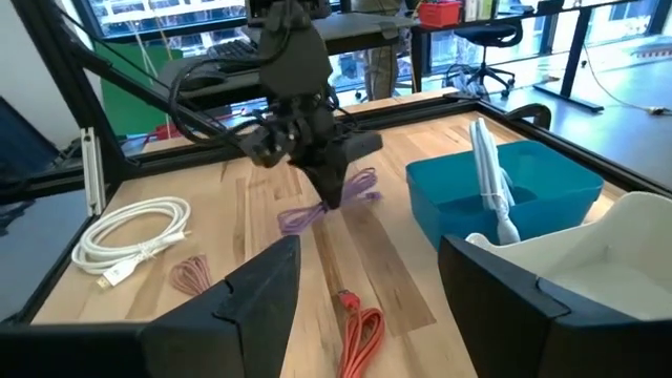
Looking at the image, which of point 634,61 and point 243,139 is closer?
point 243,139

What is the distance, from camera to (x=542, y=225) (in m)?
0.358

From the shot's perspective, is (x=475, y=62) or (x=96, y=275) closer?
(x=96, y=275)

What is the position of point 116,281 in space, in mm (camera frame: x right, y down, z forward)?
(-267, 108, 396)

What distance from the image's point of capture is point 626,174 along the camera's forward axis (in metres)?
0.450

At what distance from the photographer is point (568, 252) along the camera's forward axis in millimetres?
327

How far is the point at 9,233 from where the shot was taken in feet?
1.778

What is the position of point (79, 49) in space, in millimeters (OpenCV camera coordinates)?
(-415, -220, 529)

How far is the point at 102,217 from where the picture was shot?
1.630 feet

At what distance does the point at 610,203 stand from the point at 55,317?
666mm

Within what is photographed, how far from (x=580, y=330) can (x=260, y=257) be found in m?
0.067

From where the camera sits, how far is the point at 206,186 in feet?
1.910

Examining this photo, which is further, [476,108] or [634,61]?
[634,61]

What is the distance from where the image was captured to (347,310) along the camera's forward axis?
12.90 inches

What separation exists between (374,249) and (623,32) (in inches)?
215.24

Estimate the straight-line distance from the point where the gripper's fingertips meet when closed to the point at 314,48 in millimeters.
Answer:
236

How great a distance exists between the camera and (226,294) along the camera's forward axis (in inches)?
2.62

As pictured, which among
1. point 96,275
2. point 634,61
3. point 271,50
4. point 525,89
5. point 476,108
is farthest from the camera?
point 634,61

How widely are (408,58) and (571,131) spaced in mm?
1405

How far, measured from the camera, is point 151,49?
2.996m

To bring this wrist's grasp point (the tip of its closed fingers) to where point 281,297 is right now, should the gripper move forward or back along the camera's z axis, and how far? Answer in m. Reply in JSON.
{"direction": "back", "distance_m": 0.027}

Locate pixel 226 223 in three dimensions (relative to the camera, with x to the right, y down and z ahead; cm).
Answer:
(-16.6, 4.7, 48.4)

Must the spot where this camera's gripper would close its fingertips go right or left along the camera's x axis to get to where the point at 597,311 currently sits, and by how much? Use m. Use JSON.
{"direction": "right", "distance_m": 0.035}

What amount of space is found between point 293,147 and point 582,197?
12.16 inches

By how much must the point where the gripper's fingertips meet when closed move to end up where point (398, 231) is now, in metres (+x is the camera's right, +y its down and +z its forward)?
(0.060, 0.034, 0.319)

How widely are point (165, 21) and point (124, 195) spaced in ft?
10.854

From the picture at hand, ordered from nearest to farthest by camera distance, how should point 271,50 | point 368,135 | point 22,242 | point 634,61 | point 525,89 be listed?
1. point 271,50
2. point 368,135
3. point 22,242
4. point 525,89
5. point 634,61
